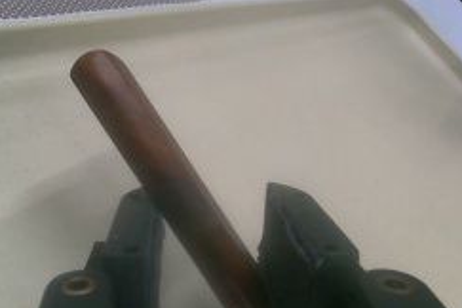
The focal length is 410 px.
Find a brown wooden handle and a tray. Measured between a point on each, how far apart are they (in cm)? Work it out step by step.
Brown wooden handle: pixel (115, 97), depth ≈ 7.9 cm
Tray: pixel (314, 94), depth ≈ 21.0 cm
Gap in the image plane ≈ 9.0 cm
Depth gap = 21.0 − 7.9 = 13.1 cm
Total distance = √(gap in the image plane² + depth gap²) = √(9.0² + 13.1²) = 15.9 cm
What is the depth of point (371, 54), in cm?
27.0
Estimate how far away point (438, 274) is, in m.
0.183
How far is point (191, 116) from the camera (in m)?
0.159
